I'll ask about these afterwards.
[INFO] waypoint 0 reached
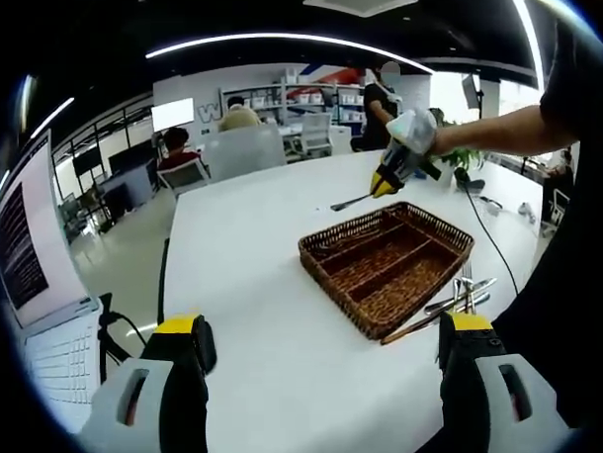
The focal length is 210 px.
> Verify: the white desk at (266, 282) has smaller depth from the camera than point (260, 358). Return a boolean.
false
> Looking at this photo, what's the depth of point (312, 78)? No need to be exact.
about 502 cm
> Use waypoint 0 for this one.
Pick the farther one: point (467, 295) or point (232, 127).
point (232, 127)
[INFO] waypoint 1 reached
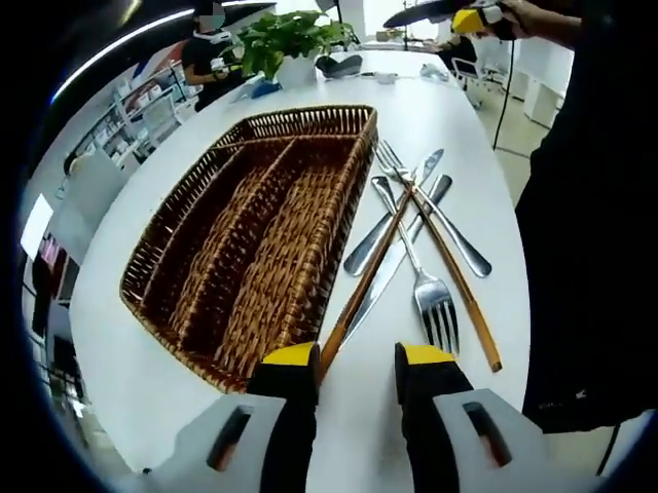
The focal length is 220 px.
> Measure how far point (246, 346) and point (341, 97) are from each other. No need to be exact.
about 54 cm
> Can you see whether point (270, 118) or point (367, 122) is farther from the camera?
point (270, 118)
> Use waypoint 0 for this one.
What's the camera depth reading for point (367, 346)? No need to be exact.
about 27 cm
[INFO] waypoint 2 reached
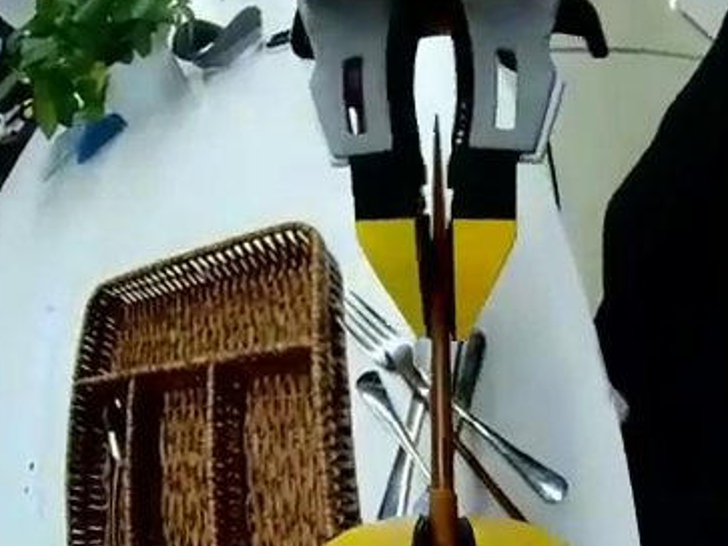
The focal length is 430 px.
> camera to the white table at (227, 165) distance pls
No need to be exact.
about 47 cm
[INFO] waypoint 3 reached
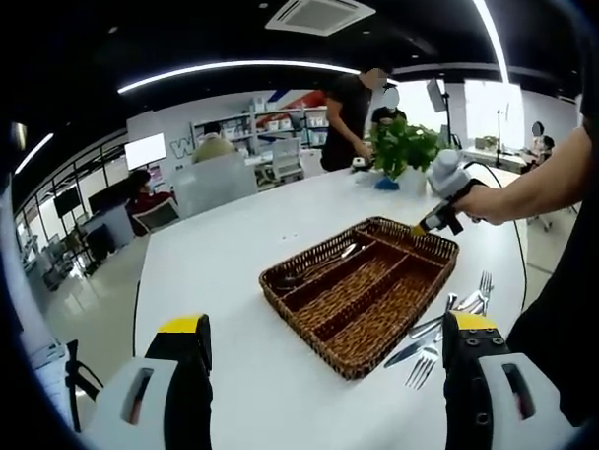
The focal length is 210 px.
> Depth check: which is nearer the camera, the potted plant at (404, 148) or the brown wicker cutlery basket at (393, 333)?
the brown wicker cutlery basket
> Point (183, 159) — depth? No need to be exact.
about 437 cm
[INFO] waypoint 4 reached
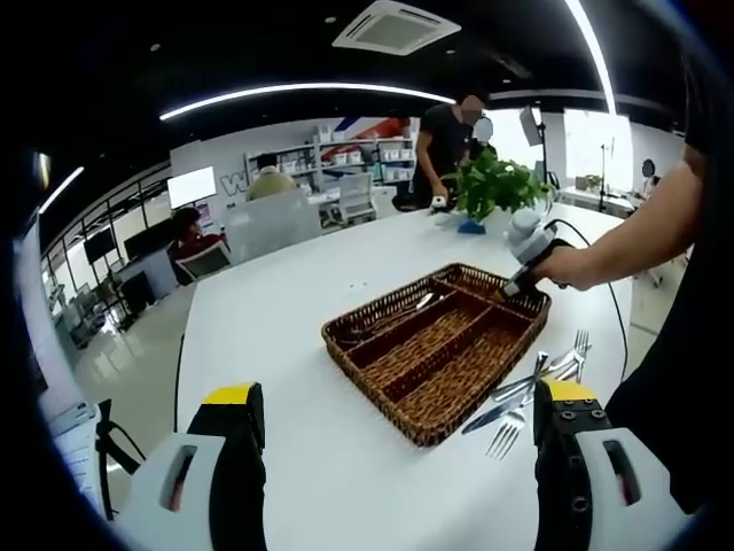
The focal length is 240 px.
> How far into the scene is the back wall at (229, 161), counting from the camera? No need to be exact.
about 379 cm
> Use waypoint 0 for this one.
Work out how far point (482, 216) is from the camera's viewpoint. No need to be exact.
about 54 cm
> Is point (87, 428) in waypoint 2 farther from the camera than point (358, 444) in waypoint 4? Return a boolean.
true
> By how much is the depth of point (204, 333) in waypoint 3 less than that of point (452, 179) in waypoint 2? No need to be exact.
4 cm
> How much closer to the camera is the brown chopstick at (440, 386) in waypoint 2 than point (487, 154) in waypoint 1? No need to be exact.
12 cm
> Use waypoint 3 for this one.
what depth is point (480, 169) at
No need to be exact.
about 117 cm
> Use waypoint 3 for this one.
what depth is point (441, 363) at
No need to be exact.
about 18 cm
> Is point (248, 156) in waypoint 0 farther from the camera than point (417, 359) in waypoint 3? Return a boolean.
true
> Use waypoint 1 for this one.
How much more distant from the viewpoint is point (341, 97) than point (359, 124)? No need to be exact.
about 15 cm
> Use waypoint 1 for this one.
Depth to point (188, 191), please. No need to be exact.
about 25 cm
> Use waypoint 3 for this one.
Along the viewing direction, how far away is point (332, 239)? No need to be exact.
about 47 cm
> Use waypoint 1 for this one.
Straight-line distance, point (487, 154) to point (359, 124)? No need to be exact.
about 20 cm
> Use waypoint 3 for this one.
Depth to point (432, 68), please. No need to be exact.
about 320 cm
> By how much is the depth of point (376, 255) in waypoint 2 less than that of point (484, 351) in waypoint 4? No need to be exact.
21 cm
